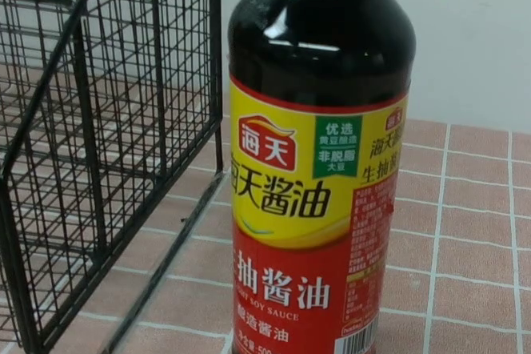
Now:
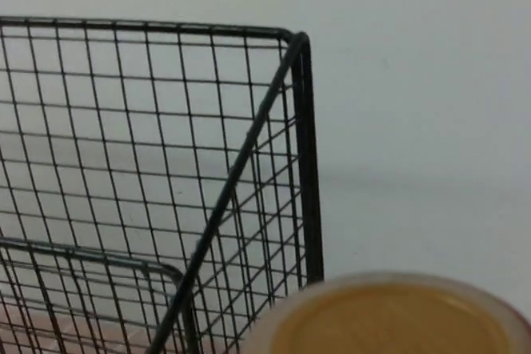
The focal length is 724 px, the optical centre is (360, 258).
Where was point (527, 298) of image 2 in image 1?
hidden
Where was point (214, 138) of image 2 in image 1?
out of view
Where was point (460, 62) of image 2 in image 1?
out of view
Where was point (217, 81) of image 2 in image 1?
out of view
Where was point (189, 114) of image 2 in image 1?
out of view
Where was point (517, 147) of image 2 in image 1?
out of view
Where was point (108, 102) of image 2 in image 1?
out of view
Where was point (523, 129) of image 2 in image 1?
out of view
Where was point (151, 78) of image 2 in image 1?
out of view
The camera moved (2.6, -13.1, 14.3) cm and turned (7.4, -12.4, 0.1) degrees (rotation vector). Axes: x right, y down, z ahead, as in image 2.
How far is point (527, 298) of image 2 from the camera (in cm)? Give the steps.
Same point in image 1: hidden, so can't triangulate
Estimated depth ≈ 42.9 cm
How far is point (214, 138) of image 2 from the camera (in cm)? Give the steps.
Same point in image 1: out of view, so can't triangulate
Estimated depth ≈ 41.9 cm
